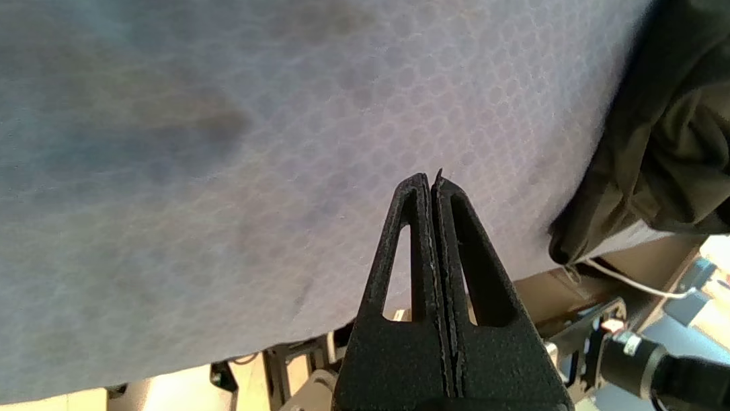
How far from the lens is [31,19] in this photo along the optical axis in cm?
8.4

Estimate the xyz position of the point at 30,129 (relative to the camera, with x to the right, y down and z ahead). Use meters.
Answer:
(-0.070, -0.016, 0.094)

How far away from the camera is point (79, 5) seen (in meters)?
0.085

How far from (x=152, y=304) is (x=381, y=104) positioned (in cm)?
9.3

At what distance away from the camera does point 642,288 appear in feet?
3.461

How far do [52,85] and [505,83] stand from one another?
0.138 metres

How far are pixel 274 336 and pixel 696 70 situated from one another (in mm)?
240

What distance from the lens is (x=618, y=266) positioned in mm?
1148

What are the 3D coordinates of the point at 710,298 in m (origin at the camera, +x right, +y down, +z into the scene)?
(0.853, 0.229, 1.019)

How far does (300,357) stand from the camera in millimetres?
728

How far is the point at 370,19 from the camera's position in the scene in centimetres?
11.3

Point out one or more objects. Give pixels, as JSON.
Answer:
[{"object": "garment", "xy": [685, 123]}]

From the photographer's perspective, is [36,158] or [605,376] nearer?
[36,158]

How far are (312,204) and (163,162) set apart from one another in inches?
1.84

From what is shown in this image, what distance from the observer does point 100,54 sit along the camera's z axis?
91mm

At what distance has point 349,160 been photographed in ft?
0.452

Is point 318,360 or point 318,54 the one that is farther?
point 318,360

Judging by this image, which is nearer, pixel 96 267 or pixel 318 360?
pixel 96 267
